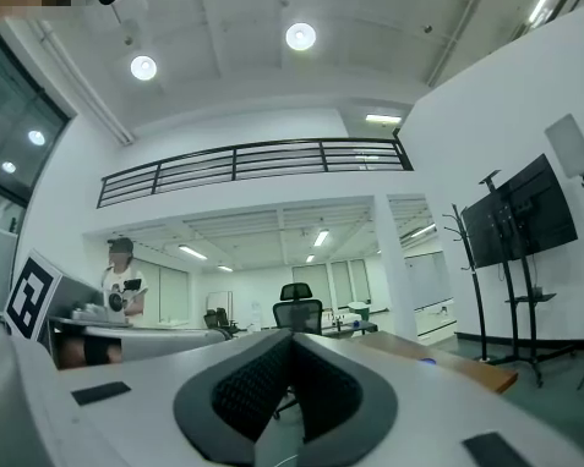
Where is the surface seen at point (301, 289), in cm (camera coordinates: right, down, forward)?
(10.4, 60.2, 195.0)

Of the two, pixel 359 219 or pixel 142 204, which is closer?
pixel 142 204

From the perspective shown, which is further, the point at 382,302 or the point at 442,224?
the point at 382,302

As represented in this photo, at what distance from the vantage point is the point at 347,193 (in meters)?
2.583

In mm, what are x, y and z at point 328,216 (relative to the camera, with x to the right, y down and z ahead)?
(737, -336, 3698)

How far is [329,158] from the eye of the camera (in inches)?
119.46

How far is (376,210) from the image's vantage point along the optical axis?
2.594 meters

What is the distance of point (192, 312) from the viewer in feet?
19.652

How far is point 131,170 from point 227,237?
8.092 feet

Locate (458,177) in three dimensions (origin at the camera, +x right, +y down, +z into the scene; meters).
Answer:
(2.193, -0.762, 1.922)

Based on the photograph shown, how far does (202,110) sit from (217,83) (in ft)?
2.762

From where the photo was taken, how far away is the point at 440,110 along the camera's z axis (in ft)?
6.446

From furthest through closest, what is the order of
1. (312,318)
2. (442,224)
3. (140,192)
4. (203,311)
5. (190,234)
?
(203,311) → (190,234) → (140,192) → (442,224) → (312,318)

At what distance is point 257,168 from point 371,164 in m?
1.962

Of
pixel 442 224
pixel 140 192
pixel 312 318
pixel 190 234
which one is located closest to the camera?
pixel 312 318

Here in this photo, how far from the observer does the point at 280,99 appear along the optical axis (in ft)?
11.025

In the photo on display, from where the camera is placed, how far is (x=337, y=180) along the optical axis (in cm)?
263.7

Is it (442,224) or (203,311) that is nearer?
(442,224)

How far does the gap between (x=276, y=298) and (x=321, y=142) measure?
5.134 meters

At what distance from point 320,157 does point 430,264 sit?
8.665 feet

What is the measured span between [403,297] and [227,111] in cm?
461.0

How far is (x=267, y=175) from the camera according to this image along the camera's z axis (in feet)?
9.598

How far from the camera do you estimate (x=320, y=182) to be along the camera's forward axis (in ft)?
8.605
